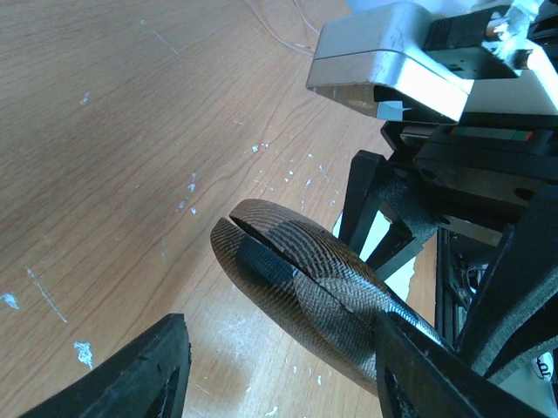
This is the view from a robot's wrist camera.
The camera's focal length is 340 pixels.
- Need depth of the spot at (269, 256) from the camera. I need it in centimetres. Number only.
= 10.5
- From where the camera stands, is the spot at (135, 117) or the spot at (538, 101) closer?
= spot at (538, 101)
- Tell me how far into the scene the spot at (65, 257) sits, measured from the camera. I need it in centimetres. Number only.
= 16.1
